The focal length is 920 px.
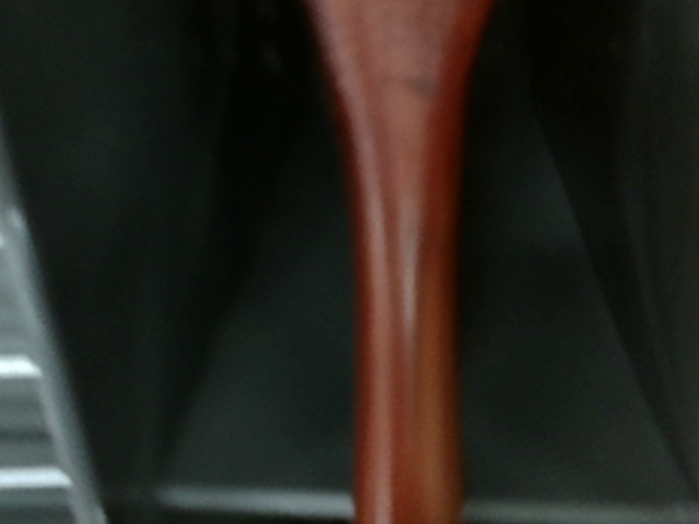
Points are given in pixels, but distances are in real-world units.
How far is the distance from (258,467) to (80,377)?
0.90 inches

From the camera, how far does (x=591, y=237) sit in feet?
0.372

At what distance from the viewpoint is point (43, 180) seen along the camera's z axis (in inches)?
2.43

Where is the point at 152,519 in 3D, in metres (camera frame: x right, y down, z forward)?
(-0.018, 0.023, 0.083)

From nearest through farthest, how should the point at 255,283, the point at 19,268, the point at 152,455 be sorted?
the point at 19,268 < the point at 152,455 < the point at 255,283

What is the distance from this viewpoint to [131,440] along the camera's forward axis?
0.078 meters

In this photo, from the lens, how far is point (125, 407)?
7.7 centimetres

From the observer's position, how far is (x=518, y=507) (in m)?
0.081

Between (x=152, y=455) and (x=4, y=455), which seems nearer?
(x=152, y=455)

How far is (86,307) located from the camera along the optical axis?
69mm

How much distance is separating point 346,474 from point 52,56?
4.4 centimetres

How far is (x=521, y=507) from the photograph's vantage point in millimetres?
81

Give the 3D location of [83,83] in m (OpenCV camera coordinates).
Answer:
(-0.020, -0.013, 0.069)

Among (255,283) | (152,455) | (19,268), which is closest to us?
(19,268)

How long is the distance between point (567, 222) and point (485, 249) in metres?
0.012

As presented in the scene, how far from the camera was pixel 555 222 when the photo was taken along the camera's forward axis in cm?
11.9

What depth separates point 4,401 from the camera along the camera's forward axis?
221 mm

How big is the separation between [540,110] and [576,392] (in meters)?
0.065

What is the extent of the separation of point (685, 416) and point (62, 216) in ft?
0.185

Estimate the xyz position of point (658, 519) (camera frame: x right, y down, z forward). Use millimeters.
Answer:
(26, 22, 80)

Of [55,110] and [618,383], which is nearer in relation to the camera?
[55,110]

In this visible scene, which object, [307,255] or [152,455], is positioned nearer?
[152,455]

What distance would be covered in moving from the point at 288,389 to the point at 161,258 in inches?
0.71
